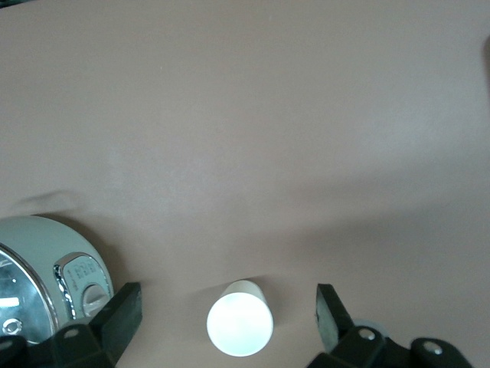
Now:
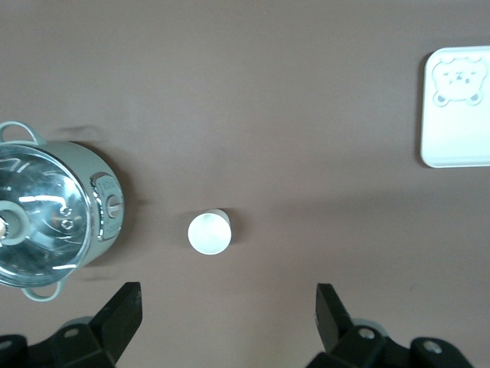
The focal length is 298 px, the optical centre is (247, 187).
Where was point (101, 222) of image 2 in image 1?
hidden
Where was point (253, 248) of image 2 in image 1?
[302, 329]
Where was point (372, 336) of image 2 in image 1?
on the gripper
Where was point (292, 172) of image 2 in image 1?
[339, 213]
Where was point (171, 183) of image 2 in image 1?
[175, 253]
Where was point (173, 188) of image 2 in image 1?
[179, 260]
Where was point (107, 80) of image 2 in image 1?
[79, 129]
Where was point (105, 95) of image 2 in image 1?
[78, 148]
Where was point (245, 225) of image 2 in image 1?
[285, 297]
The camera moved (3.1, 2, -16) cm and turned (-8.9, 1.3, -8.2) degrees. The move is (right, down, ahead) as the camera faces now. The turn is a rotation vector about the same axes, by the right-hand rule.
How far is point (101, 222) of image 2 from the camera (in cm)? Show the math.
In image 1: hidden, so can't triangulate
Depth by eye ≈ 49.9 cm
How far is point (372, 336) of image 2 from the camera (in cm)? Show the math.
In image 1: it moves with the camera, so can't triangulate
Depth by eye ≈ 10.2 cm
